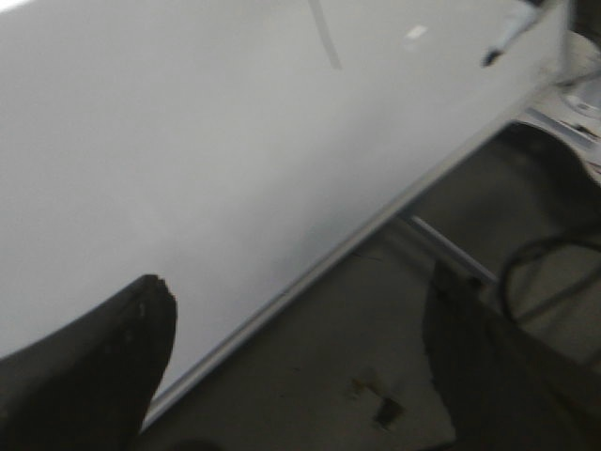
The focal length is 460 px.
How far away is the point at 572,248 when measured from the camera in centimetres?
141.5

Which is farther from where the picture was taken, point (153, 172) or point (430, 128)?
point (430, 128)

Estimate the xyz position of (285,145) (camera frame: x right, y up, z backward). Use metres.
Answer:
(-0.015, 0.056, -0.432)

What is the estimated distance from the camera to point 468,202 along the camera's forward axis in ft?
4.925

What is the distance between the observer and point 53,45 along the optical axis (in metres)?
0.302

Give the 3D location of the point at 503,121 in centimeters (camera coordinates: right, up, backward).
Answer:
(28.6, 11.7, -65.6)

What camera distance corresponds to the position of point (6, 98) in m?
0.292

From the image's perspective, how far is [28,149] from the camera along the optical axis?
305mm

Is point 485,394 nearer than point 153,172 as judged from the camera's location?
Yes

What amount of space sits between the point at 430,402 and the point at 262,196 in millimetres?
909

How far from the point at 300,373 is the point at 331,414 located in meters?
0.119

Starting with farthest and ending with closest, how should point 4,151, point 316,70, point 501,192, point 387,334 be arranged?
point 501,192 → point 387,334 → point 316,70 → point 4,151

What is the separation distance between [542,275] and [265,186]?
119.9 centimetres

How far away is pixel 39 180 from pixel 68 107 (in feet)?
0.173

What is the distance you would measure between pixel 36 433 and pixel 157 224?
1.037ft

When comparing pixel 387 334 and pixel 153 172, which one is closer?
pixel 153 172

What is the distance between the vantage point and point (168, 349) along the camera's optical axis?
11.0 cm

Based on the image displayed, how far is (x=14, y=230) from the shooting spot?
309mm

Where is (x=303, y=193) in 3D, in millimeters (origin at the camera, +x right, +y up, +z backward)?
(2, 12, -459)

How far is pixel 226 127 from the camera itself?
15.41 inches

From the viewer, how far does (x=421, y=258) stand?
136.0cm

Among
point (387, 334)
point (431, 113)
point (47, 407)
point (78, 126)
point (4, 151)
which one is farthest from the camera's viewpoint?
point (387, 334)

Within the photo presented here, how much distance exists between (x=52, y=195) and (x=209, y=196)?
12.0 cm
